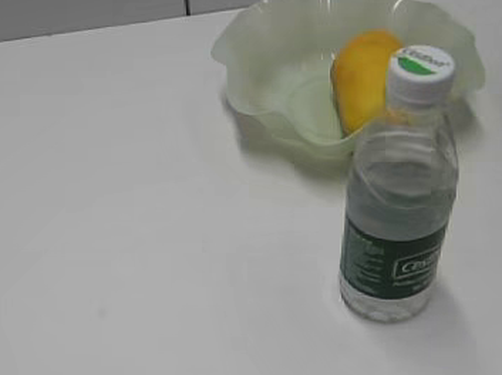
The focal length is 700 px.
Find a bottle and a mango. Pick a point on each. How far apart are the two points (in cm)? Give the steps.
Bottle: at (401, 189), depth ≈ 35.7 cm
Mango: at (360, 63), depth ≈ 53.9 cm
Gap across the image ≈ 11.3 cm
Depth gap = 53.9 − 35.7 = 18.2 cm
Total distance = √(gap across the image² + depth gap²) = √(11.3² + 18.2²) = 21.4 cm
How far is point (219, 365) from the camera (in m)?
0.414
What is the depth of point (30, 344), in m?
0.428
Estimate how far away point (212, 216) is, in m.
0.500
